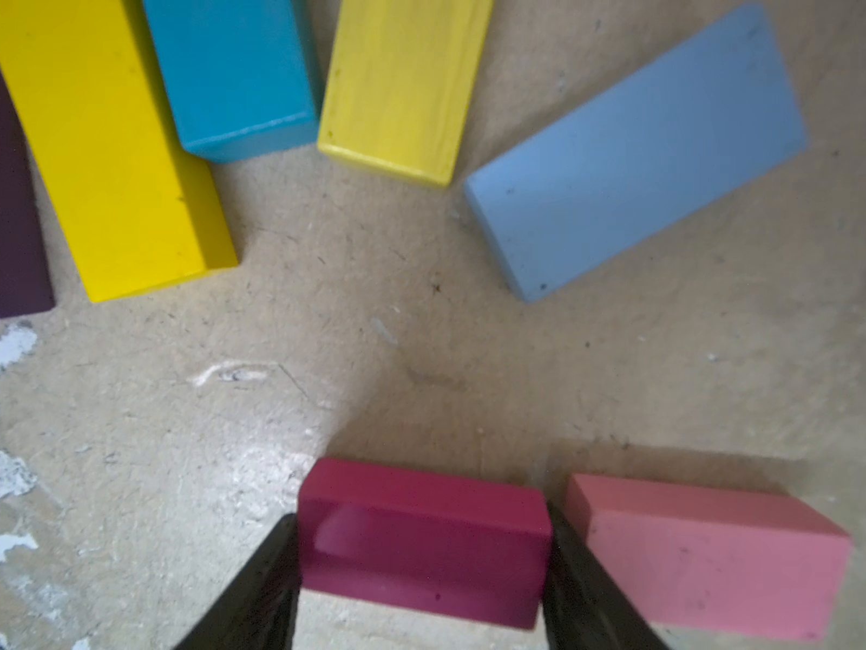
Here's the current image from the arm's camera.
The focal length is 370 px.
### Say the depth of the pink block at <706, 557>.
~8.7 cm

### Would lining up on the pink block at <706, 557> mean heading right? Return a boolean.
True

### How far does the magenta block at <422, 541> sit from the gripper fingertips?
~1.0 cm

